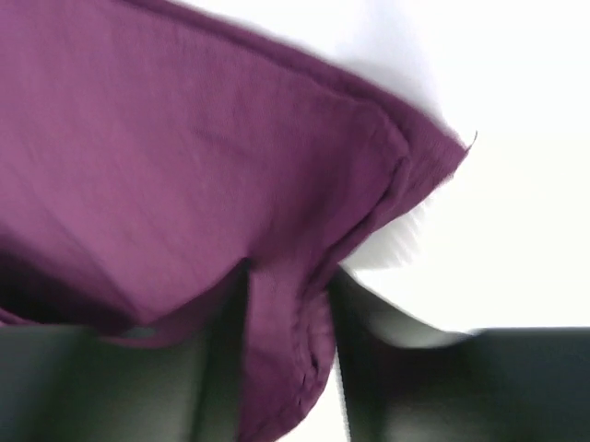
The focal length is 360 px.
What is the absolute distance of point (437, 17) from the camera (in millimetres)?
98

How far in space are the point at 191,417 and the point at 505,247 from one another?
109 millimetres

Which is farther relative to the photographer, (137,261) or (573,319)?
(137,261)

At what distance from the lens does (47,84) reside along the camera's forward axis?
0.150m

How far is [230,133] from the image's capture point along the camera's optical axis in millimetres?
134

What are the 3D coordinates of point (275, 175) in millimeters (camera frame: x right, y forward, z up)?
(-6, 136, 17)

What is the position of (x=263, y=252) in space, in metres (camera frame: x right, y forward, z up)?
(-0.012, 0.153, -0.014)

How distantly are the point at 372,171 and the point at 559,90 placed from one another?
5.5 cm

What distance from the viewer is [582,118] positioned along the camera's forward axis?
0.321ft

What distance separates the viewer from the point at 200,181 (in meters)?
0.149

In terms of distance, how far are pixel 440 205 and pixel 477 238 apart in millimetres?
17

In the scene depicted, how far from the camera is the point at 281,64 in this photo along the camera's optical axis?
0.390 ft

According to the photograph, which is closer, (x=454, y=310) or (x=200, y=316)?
(x=200, y=316)

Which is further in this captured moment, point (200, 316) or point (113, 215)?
point (113, 215)

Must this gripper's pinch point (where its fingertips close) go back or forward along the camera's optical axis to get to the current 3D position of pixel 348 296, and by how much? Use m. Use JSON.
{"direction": "back", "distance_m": 0.049}

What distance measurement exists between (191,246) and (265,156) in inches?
2.45

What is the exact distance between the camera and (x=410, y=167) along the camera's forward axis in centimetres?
11.7

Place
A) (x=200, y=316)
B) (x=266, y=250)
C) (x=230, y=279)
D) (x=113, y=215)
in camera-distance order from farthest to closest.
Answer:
1. (x=113, y=215)
2. (x=266, y=250)
3. (x=230, y=279)
4. (x=200, y=316)

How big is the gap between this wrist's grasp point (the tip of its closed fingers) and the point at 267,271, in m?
0.012

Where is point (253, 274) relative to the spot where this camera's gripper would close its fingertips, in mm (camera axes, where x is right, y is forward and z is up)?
(-16, 12, -5)

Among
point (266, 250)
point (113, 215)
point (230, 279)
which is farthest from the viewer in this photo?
point (113, 215)

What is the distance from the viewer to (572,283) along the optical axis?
117mm

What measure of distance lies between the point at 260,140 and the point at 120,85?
6.2 centimetres

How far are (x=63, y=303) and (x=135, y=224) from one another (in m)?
0.098

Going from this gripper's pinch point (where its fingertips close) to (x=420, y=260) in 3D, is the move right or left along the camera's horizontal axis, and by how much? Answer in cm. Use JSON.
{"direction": "right", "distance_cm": 4.9}

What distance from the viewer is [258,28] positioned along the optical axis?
0.381 ft

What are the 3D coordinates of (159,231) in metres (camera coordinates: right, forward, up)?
(-0.063, 0.170, -0.006)
